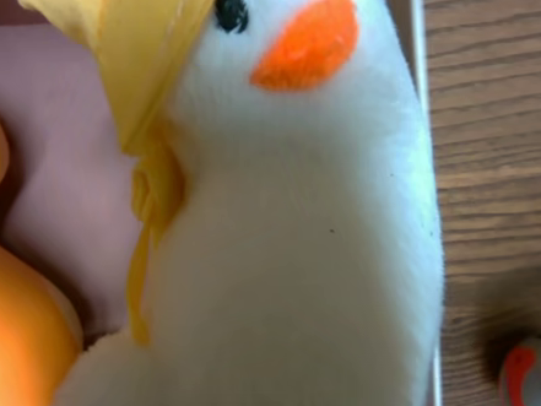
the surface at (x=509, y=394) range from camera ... 17 cm
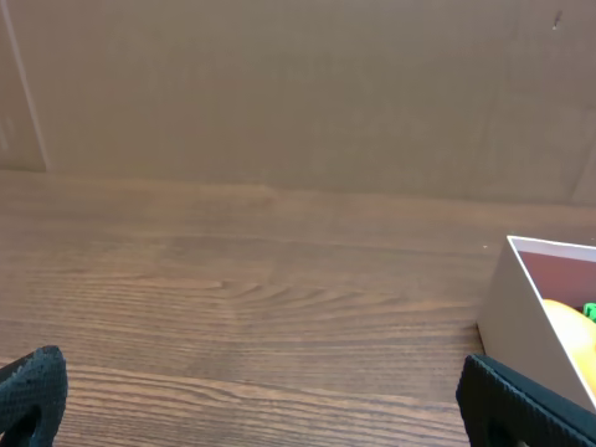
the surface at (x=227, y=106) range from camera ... 57 cm
